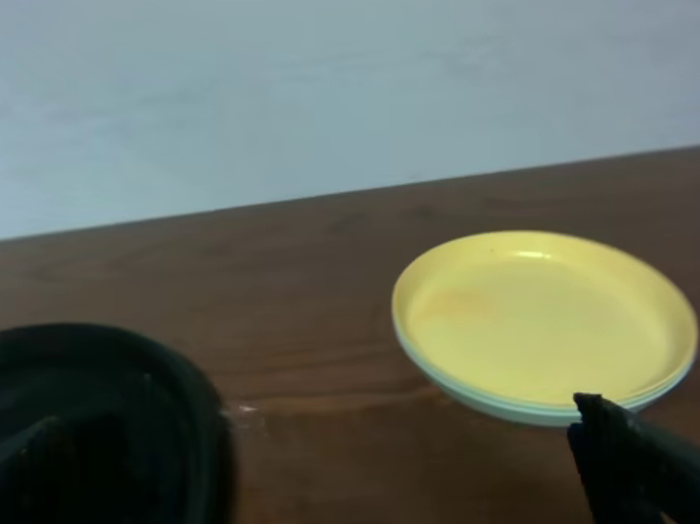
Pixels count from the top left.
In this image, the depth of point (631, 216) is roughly 0.500 meters.
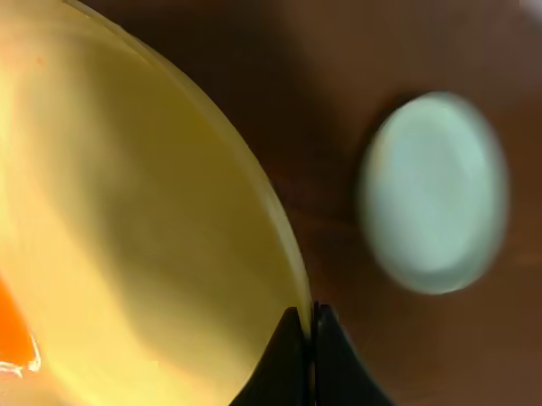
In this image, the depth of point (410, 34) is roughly 0.350 meters.
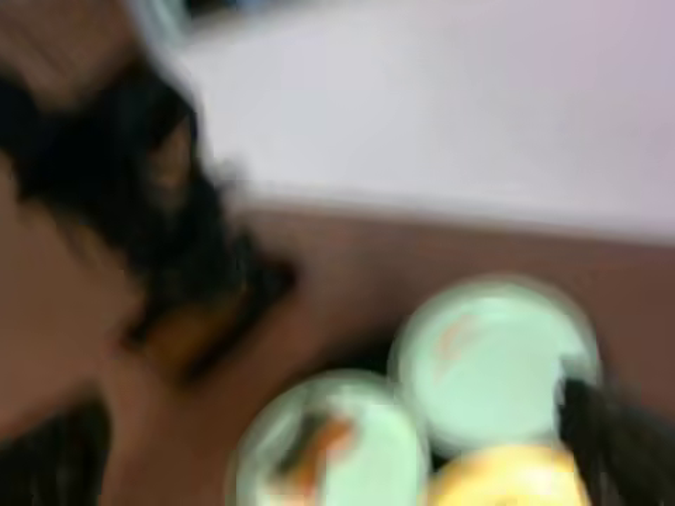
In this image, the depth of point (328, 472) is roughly 0.438 meters.
